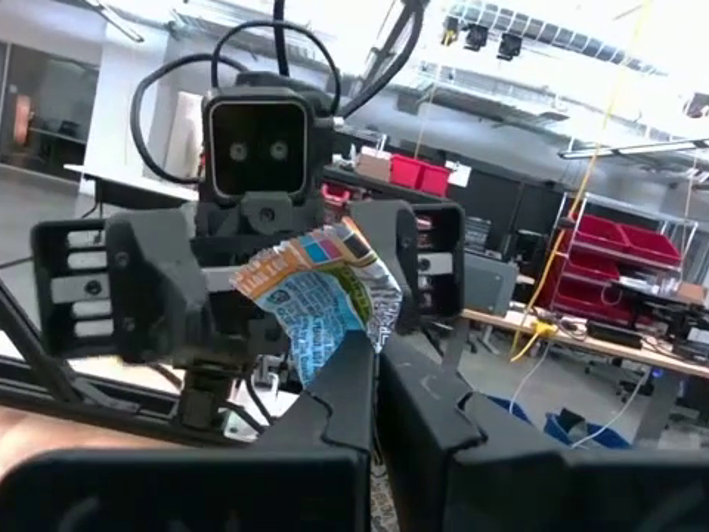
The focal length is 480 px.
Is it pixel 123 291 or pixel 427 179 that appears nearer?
pixel 123 291

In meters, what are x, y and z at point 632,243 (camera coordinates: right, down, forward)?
(2.300, -0.189, 4.090)

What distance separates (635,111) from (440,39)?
190.6 cm

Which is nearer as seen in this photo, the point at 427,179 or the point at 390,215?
the point at 390,215

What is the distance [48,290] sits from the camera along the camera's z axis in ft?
0.59

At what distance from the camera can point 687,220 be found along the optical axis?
4.80 m

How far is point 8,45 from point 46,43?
364 millimetres

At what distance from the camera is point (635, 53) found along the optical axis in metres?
4.00

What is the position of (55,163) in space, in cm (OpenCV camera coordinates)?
(-310.0, -106.3, 475.3)

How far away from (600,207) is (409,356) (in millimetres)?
5233

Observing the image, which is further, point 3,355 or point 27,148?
point 27,148

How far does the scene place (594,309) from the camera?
12.661 feet

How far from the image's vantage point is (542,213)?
420.8 centimetres

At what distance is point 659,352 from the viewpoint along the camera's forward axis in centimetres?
234.3

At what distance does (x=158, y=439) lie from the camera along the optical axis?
509 mm

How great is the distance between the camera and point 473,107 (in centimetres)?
467.1

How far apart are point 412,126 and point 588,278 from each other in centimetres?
208.6
